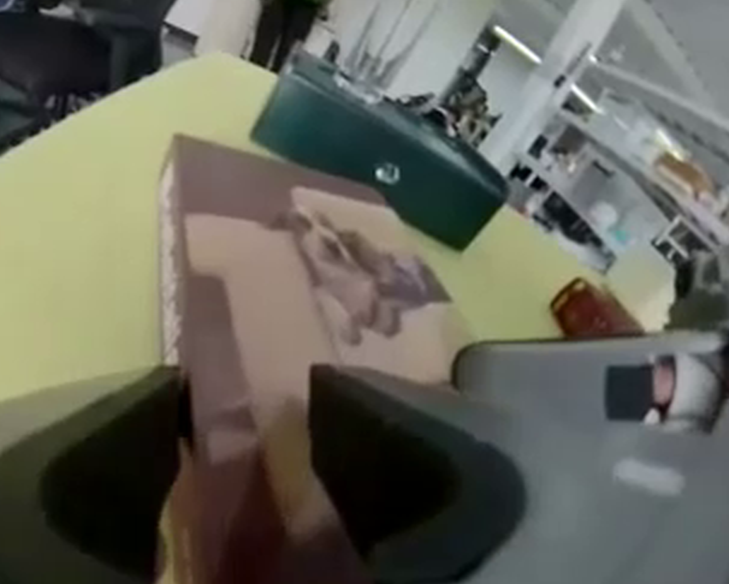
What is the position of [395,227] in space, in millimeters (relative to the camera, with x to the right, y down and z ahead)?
(18, -36, 208)

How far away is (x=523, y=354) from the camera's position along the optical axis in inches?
6.04

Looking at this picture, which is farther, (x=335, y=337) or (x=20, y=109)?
(x=20, y=109)

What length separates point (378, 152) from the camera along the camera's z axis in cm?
29.7

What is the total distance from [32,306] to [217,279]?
2.88 inches

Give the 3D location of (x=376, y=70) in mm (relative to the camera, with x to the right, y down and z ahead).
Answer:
(22, -203, 308)

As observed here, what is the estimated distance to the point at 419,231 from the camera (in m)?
0.362

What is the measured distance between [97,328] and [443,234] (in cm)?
31.8

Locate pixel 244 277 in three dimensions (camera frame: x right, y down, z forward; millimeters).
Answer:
(-46, -4, 136)

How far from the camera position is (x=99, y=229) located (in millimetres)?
137

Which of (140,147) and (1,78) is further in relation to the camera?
(1,78)

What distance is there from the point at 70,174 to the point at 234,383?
0.144 m

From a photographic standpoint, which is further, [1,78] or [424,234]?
[1,78]

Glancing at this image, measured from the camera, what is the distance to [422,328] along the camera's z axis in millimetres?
192

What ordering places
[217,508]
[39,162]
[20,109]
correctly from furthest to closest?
[20,109]
[39,162]
[217,508]

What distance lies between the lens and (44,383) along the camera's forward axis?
0.299 ft

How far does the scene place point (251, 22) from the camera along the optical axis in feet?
7.279

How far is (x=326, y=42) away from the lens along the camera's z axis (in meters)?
2.433

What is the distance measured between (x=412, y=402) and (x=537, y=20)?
6.333 m

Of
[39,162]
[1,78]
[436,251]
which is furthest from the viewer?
[1,78]

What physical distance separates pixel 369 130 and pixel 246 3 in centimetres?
278.2

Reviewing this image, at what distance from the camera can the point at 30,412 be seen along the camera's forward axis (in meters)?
0.053

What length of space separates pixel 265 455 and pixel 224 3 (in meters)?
3.043
